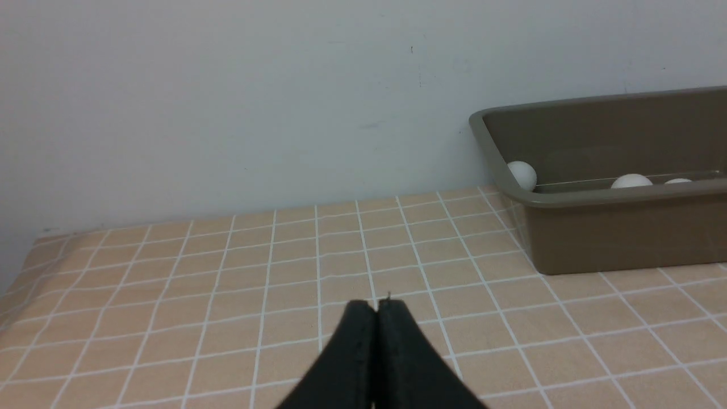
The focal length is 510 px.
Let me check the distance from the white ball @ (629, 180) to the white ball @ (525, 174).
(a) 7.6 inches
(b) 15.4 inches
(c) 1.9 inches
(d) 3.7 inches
d
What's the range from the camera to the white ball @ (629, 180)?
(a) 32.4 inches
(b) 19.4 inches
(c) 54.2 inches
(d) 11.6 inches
b
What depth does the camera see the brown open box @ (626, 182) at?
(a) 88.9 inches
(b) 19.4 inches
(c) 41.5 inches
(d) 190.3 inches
b
